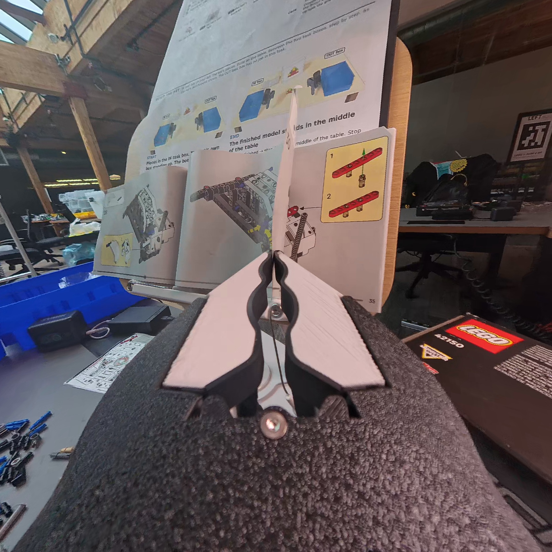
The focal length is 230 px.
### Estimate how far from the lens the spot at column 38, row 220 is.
~469.5 centimeters

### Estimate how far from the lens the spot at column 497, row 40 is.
~222.2 centimeters

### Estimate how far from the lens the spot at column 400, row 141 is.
~16.2 centimeters

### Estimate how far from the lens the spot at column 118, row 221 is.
~31.5 centimeters

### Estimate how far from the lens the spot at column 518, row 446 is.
~9.4 centimeters

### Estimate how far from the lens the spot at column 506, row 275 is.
~190.3 centimeters

